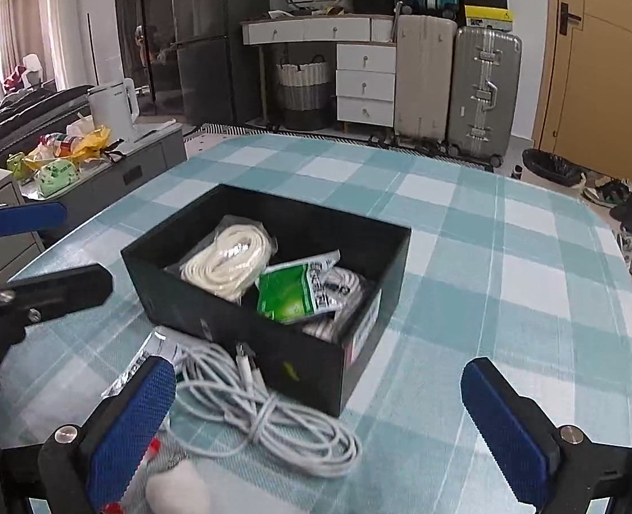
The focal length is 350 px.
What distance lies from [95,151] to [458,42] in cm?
179.4

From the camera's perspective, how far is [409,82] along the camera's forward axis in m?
1.797

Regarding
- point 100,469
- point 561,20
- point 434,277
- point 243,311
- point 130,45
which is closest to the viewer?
point 100,469

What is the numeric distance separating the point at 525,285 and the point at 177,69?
329.1 centimetres

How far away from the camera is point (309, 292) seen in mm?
261

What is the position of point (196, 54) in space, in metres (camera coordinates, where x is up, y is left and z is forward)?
(1.563, 0.927, 2.251)

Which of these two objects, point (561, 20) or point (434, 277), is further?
point (561, 20)

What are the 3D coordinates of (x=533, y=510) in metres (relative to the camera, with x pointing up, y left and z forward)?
(-0.162, -0.140, 0.146)

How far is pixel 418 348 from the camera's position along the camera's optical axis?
267 mm

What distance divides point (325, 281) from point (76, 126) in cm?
123.9

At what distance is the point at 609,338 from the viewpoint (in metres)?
0.250

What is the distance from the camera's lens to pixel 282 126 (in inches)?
94.04

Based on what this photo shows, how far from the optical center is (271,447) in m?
0.181

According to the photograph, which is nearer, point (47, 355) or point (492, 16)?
point (47, 355)

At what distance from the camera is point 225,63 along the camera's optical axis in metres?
2.168

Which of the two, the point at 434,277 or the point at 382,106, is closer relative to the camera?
the point at 434,277

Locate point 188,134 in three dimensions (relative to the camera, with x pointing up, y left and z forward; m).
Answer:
(0.946, 0.980, 2.443)

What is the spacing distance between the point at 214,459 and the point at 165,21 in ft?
10.998

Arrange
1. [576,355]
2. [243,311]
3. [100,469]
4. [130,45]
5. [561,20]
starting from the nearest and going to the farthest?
[100,469]
[243,311]
[576,355]
[561,20]
[130,45]

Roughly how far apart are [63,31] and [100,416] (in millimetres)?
4342

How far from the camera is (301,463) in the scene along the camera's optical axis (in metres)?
0.177

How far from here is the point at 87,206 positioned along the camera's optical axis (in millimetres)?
907

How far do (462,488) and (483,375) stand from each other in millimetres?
138
